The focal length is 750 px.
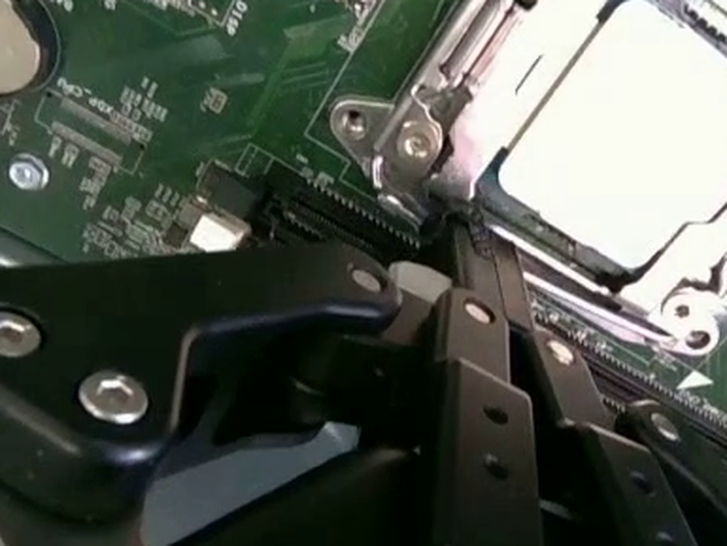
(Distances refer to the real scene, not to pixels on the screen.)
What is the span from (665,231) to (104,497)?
123 mm

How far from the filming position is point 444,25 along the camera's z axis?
142mm

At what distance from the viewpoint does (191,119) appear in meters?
0.157

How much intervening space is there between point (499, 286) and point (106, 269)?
0.226 ft

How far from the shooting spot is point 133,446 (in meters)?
0.072

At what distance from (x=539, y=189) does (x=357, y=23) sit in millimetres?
48

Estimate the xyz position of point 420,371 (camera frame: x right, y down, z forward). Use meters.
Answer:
(0.008, 0.014, 0.107)

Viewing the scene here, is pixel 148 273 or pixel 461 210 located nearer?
pixel 148 273

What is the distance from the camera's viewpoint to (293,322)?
10.1 cm

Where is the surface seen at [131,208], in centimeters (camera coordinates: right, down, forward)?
(-5.0, -1.4, 16.7)

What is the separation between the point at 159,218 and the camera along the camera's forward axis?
16.8cm

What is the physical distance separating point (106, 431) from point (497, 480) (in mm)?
41

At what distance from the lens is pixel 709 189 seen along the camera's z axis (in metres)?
0.149

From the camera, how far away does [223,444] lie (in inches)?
4.09

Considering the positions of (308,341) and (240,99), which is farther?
(240,99)

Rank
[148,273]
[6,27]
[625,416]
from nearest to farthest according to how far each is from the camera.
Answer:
[148,273] < [625,416] < [6,27]

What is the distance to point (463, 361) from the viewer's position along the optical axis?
101mm

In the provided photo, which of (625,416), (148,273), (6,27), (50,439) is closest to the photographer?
(50,439)

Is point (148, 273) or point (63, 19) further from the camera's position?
point (63, 19)

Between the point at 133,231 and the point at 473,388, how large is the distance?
0.333 feet

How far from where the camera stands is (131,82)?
15.4cm

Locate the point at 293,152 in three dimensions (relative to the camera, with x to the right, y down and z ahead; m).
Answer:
(-0.014, -0.025, 0.158)

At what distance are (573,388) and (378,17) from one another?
79 mm
